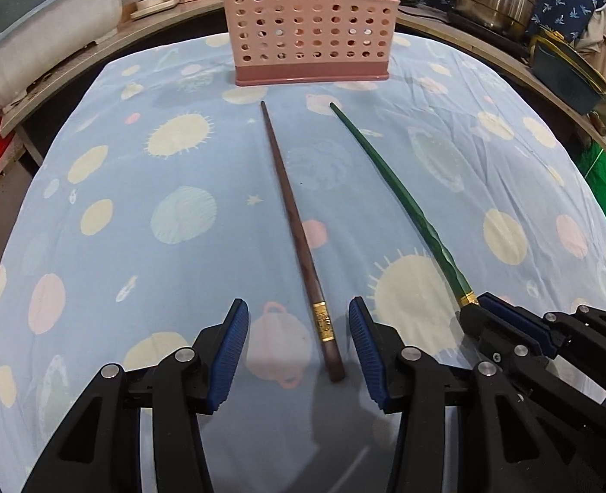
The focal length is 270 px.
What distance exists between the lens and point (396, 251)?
151 mm

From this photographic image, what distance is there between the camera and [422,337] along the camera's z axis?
0.411 ft

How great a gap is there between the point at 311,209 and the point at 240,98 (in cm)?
15.9

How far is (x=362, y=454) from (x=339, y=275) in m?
0.10

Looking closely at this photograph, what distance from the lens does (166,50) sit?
311 mm

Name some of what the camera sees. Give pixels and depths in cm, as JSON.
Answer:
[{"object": "pink holder", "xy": [310, 22], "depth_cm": 19.5}, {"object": "tablecloth", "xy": [427, 134], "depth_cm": 20.5}]

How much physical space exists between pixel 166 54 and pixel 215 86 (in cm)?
18.6

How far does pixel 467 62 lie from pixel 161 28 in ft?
1.96

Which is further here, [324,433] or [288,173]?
[288,173]

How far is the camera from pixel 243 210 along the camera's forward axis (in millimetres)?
165

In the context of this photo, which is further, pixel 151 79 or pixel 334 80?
pixel 151 79

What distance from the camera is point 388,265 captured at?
0.480ft

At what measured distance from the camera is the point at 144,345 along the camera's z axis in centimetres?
11.8

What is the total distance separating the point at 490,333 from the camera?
102 millimetres

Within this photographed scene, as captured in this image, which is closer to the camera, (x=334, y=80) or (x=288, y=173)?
(x=288, y=173)

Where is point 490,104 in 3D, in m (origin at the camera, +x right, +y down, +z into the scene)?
(0.248, -0.182, 0.247)

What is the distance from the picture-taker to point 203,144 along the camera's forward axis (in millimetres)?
198

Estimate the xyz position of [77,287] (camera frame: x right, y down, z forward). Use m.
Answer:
(-0.152, 0.030, 0.131)
